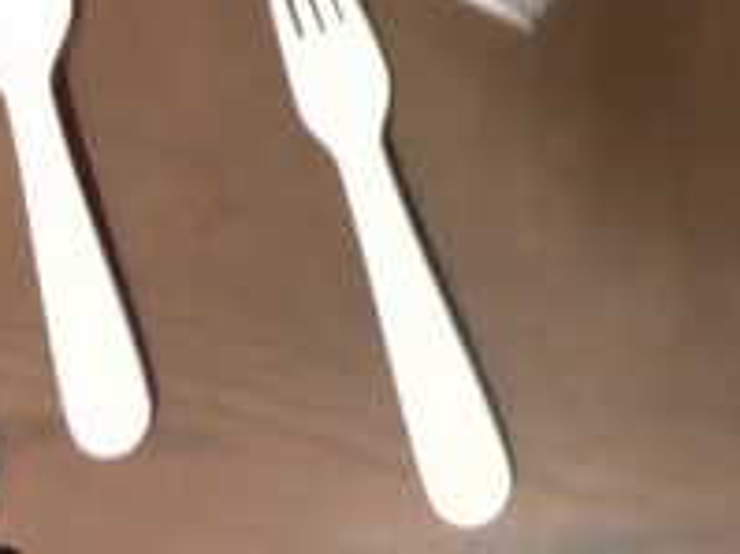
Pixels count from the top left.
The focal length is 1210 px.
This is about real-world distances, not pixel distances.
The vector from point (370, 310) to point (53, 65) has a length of 12 cm.
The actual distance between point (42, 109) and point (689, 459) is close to 21 cm.
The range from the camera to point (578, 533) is 32 cm.
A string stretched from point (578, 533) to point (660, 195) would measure 9 cm.
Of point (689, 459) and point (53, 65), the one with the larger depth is point (53, 65).
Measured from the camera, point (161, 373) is 35 cm away.
